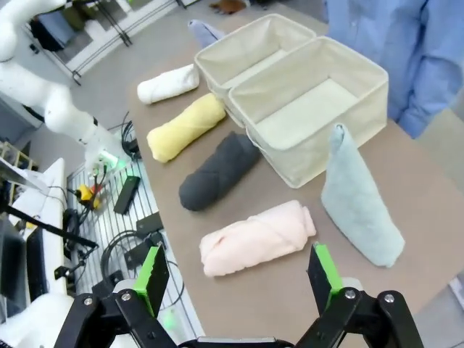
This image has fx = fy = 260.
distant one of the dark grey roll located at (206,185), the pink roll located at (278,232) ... dark grey roll
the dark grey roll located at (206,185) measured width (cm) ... 8.2
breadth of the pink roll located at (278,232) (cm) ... 8.3
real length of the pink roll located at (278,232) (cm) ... 21.3
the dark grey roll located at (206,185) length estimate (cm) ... 19.8
